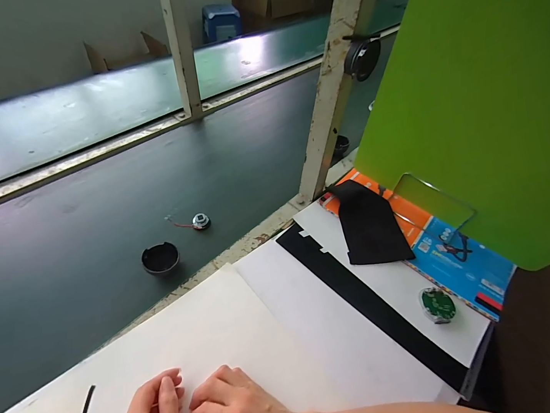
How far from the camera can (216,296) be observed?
17.51 inches

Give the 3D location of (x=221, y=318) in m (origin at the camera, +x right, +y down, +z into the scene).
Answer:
(-0.086, 0.179, 0.426)

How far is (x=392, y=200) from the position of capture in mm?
618

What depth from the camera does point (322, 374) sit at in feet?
1.270

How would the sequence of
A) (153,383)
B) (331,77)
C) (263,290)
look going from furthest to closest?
(263,290)
(331,77)
(153,383)

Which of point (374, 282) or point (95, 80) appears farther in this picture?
point (95, 80)

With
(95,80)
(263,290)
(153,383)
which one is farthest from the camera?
(95,80)

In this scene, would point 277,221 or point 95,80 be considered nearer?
point 277,221

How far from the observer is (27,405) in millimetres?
338

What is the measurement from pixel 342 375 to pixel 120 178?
0.614 m

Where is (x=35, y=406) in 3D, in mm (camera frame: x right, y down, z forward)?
(-304, 253, 337)

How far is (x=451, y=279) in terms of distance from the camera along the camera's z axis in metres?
0.487

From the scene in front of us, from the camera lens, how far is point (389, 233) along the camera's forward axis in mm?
545

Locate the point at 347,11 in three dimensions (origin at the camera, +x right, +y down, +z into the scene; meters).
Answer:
(0.094, -0.253, 0.344)

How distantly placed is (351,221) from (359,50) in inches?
12.46

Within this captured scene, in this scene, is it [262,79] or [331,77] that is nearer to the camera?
[331,77]

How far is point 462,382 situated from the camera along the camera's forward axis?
15.12 inches

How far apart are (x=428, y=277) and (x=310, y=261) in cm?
21.6

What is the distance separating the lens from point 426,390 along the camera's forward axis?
0.375m

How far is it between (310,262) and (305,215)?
0.106 meters

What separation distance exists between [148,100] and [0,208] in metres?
0.469

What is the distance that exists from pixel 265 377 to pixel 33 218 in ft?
1.740

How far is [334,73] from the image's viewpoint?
1.311ft
